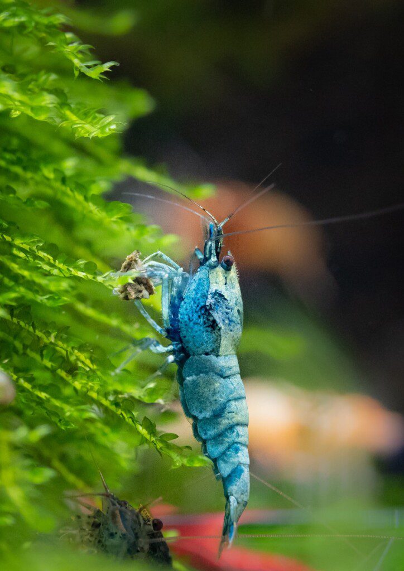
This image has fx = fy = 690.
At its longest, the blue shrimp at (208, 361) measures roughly 0.9 inches.
